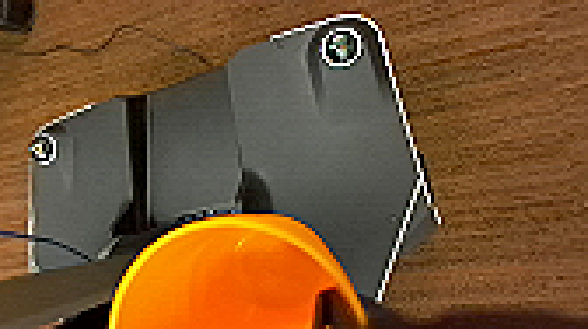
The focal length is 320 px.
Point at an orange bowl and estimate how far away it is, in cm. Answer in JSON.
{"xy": [232, 274], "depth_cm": 16.1}
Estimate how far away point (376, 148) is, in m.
0.40
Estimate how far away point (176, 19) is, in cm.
75.3
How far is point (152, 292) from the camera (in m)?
0.12
